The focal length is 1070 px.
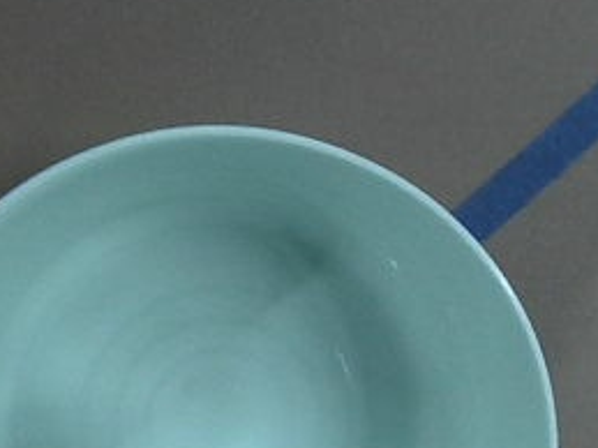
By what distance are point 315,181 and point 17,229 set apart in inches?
2.03

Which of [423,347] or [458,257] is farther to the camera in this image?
[423,347]

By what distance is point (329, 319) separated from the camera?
222mm

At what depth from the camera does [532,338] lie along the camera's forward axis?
185mm

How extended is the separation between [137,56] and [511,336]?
0.315 ft

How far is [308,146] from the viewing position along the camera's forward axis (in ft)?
0.60

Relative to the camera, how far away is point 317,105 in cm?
22.8

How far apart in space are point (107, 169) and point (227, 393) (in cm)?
6.1

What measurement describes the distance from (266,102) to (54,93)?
0.140ft

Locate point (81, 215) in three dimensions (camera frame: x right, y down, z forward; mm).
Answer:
(-39, -1, 197)

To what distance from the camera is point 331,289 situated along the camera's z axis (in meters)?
0.22

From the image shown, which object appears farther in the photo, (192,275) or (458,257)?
(192,275)

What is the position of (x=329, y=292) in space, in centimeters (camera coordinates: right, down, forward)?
(0.6, 1.4, 22.1)

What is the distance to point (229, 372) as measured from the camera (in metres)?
0.22

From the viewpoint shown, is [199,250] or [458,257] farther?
[199,250]

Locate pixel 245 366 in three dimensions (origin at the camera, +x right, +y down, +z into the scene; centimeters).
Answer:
(-1.1, 3.0, 22.2)

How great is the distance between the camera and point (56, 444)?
216 millimetres

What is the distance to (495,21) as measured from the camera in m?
0.23

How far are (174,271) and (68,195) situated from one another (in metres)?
0.04

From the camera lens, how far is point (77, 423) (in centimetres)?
21.8

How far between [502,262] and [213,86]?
0.07 meters
